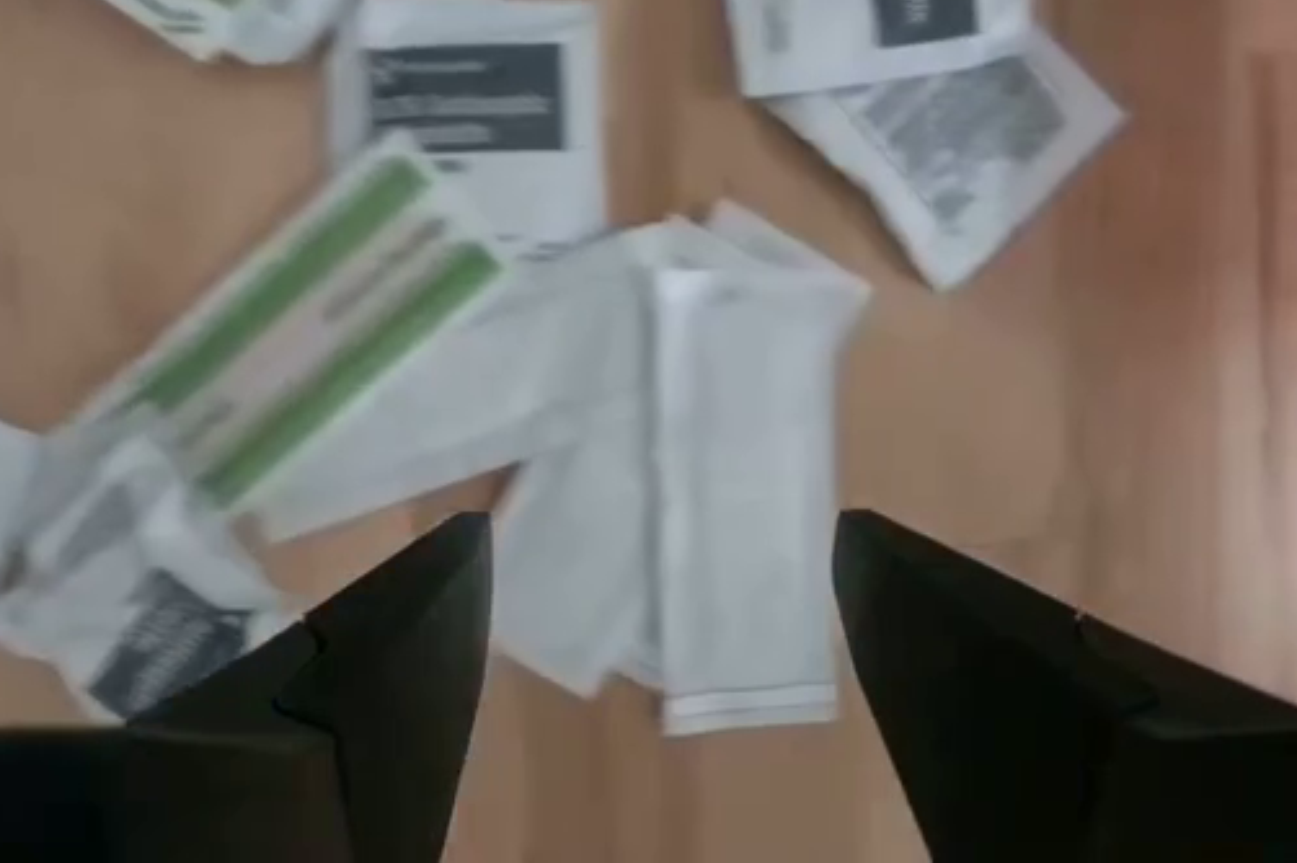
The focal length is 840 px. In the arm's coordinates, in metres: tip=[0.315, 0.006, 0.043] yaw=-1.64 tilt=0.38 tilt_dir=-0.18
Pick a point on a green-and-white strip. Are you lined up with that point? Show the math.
Green-and-white strip: at (313, 321)
Where the gripper would land: (638, 503)
Offset right in the picture: about -0.061 m
Offset up in the picture: about 0.034 m
Picture right, in the arm's axes = (cos(yaw), sin(yaw)) = (cos(-1.64), sin(-1.64)) = (-0.069, -0.998)
Picture up, in the arm's axes = (-sin(yaw), cos(yaw)) = (0.998, -0.069)
Move = offset right * picture right + offset up * picture up = -0.061 * (-0.069, -0.998) + 0.034 * (0.998, -0.069) = (0.038, 0.059) m
Target = tip + move = (0.315, 0.006) + (0.038, 0.059) = (0.353, 0.065) m
Length of the move = sqrt(0.038^2 + 0.059^2) = 0.070 m
Lined up (within 0.02 m)? 0.070 >= 0.02, so no
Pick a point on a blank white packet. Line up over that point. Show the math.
Blank white packet: at (750, 515)
Where the gripper would land: (638, 503)
Offset right in the picture: about 0.022 m
Offset up in the picture: about -0.003 m
Picture right, in the arm's axes = (cos(yaw), sin(yaw)) = (cos(-1.64), sin(-1.64)) = (-0.069, -0.998)
Picture up, in the arm's axes = (-sin(yaw), cos(yaw)) = (0.998, -0.069)
Move = offset right * picture right + offset up * picture up = 0.022 * (-0.069, -0.998) + (-0.003) * (0.998, -0.069) = (-0.005, -0.022) m
Target = tip + move = (0.315, 0.006) + (-0.005, -0.022) = (0.310, -0.016) m
Length of the move = sqrt((-0.005)^2 + (-0.022)^2) = 0.023 m
Lined up already (within 0.02 m)? 0.023 >= 0.02, so no
